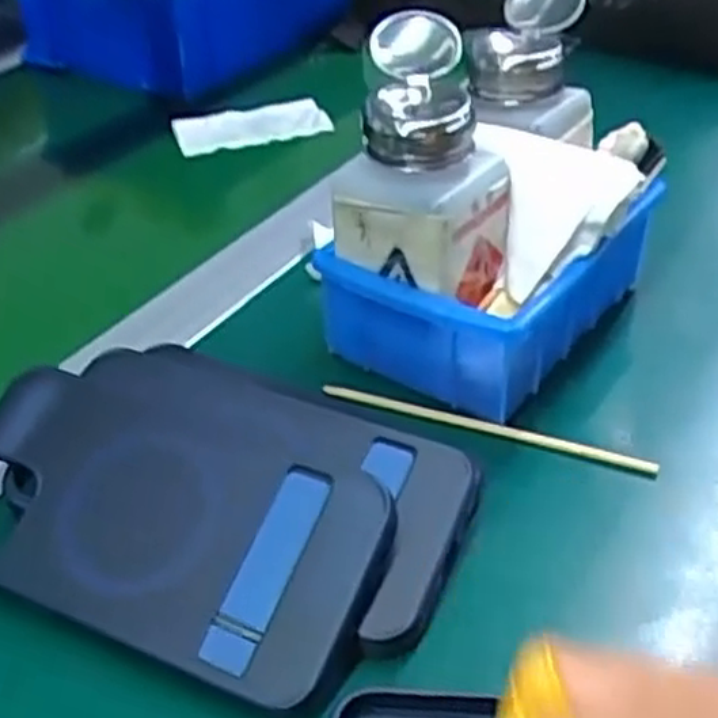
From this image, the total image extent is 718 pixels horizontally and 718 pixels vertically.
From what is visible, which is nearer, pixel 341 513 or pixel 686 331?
pixel 341 513

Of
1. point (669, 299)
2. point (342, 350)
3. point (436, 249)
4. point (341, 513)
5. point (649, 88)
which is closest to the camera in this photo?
point (341, 513)

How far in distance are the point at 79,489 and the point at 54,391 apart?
0.141 ft

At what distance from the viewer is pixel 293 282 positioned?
45.8cm

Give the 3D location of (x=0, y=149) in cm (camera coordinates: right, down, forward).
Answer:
(-27.5, -16.0, 74.0)

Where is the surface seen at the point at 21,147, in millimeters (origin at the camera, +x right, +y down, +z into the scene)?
(-257, -161, 734)

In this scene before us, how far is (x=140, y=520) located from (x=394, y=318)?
4.77 inches

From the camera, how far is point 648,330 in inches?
16.87

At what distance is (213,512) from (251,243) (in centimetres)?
20.9

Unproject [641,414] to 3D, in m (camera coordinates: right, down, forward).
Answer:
(0.114, 0.022, 0.395)

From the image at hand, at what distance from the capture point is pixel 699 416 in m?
0.401

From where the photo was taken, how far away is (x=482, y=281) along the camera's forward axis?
376mm

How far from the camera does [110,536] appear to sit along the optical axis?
30.4 centimetres

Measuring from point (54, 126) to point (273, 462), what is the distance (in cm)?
49.6

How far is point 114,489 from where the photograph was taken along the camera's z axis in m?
0.312

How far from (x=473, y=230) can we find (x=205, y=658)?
6.91 inches

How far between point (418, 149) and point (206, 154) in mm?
279

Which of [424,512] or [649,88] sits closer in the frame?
[424,512]

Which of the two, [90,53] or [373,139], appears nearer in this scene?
[373,139]

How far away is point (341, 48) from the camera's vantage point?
72.1cm

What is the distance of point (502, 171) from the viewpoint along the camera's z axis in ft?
1.189

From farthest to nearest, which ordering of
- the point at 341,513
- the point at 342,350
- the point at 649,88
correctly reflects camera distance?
the point at 649,88, the point at 342,350, the point at 341,513

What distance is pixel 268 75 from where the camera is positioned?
66.7 centimetres
